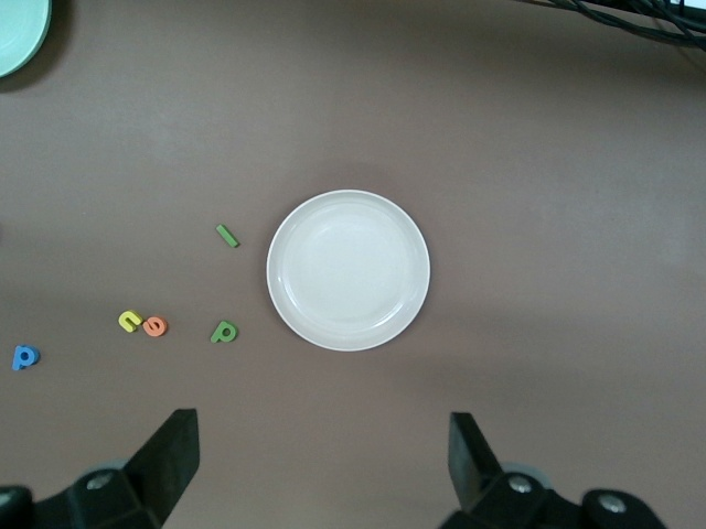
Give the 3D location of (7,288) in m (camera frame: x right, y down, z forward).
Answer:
(-0.445, 0.028, 0.540)

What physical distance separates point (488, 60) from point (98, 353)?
0.616 m

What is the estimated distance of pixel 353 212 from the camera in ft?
1.727

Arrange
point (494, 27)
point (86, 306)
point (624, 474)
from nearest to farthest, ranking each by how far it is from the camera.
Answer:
point (494, 27) < point (86, 306) < point (624, 474)

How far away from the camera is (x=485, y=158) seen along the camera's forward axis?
20.78 inches

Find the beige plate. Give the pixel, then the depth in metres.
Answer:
(350, 269), 0.539 metres

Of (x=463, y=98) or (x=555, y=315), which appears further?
(x=555, y=315)

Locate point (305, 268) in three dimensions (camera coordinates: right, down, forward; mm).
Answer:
(-64, 3, 538)

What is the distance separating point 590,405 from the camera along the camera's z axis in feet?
1.872

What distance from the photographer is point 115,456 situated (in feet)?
1.880

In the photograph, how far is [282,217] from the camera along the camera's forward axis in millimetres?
533

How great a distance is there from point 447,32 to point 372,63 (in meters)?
0.097

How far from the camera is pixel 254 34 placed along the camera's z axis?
0.505m

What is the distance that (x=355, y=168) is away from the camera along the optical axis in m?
0.527

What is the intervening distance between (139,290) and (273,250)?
0.186 m

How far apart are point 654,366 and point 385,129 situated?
1.556 feet

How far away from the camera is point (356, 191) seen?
19.81 inches

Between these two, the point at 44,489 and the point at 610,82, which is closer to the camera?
the point at 610,82
